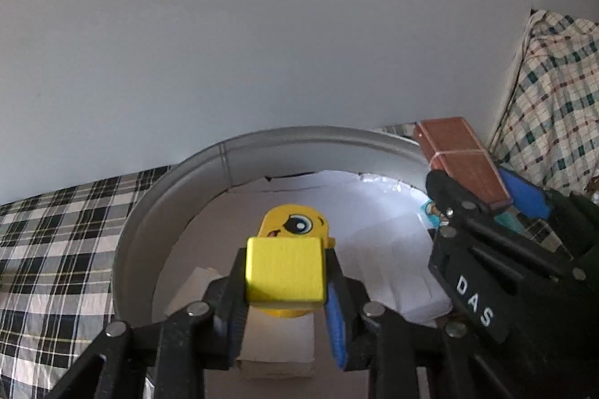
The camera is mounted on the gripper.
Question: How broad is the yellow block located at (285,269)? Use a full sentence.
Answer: The yellow block located at (285,269) measures 2.8 centimetres across.

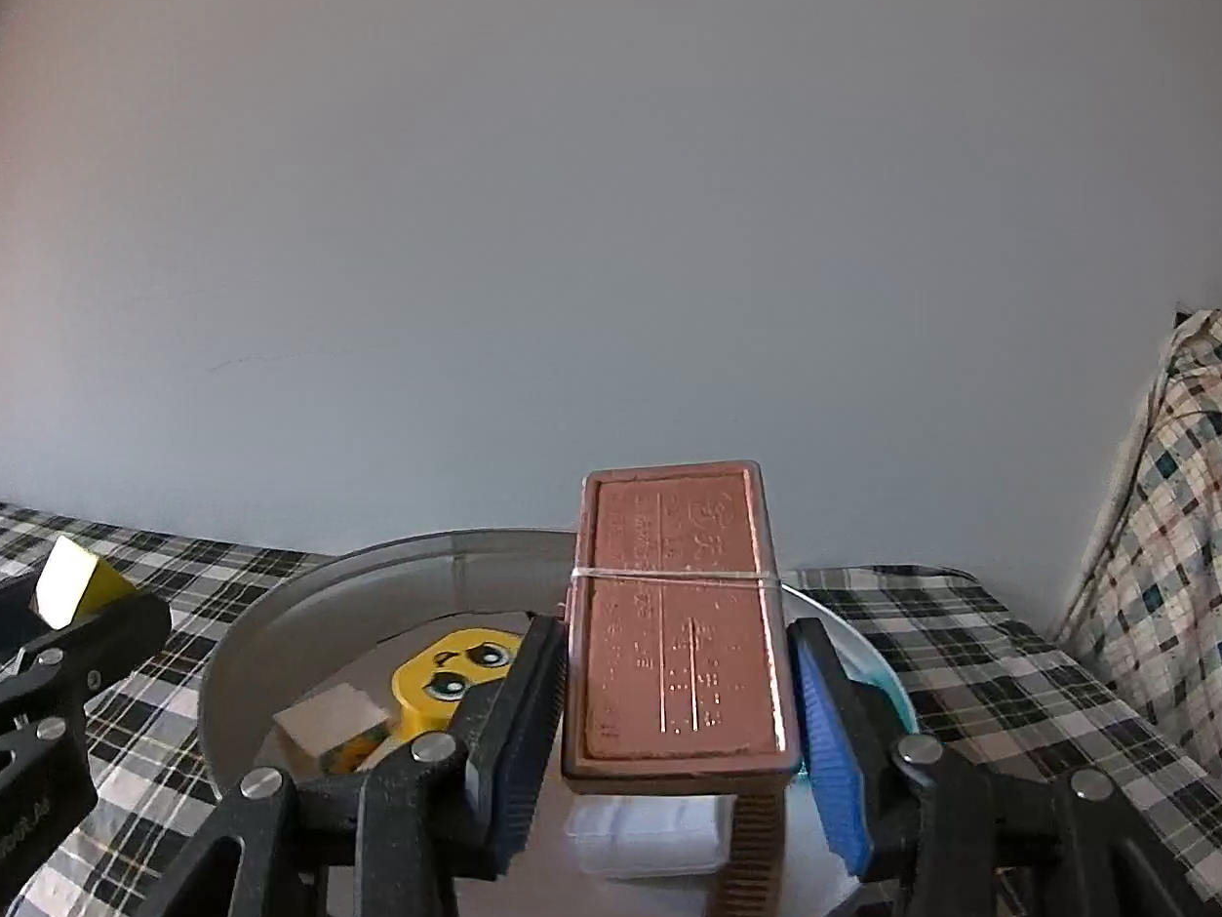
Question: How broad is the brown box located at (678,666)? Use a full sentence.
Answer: The brown box located at (678,666) measures 4.1 centimetres across.

